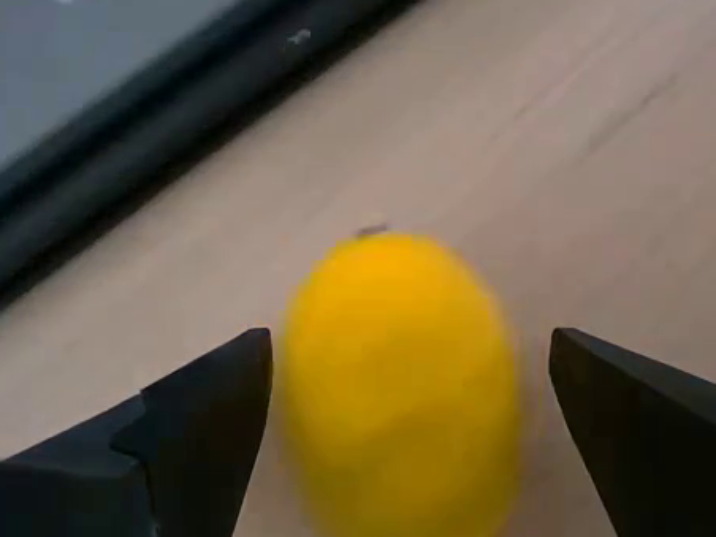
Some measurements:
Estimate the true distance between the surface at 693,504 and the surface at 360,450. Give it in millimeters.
Around 62 millimeters.

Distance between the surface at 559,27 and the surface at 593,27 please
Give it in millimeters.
Around 10 millimeters.

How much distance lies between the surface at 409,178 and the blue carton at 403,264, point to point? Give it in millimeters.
I can't find the blue carton in this picture.

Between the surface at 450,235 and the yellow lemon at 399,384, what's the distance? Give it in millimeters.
roughly 45 millimeters

